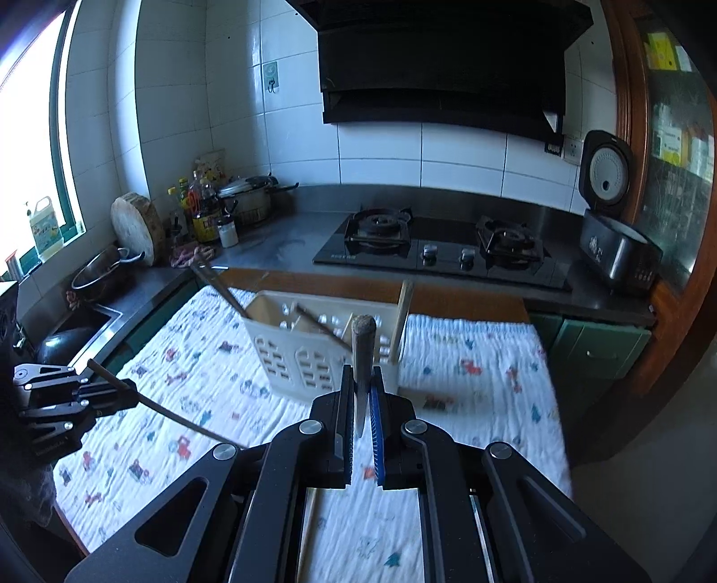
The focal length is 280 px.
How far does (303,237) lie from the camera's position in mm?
918

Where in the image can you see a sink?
[90,314]

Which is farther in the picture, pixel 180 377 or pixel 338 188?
pixel 338 188

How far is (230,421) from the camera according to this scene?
1.127 ft

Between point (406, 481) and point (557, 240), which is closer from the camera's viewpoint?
point (406, 481)

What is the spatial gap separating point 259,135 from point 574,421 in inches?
70.49

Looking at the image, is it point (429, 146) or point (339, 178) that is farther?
point (339, 178)

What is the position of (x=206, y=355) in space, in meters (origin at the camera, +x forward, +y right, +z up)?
(0.457, -0.282, -0.093)

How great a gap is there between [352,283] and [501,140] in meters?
0.81

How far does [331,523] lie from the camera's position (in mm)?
233

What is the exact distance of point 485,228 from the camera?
0.82 metres

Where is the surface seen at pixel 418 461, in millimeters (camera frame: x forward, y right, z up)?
(64, 16, -42)

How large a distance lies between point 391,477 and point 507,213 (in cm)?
112.6

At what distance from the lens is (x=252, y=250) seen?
0.86 m

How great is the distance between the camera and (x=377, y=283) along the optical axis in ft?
2.08

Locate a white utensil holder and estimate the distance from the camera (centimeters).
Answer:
(305, 354), 30.5 centimeters

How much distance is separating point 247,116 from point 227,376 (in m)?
1.14

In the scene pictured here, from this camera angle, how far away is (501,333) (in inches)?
18.42

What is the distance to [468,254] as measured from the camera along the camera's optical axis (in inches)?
27.83
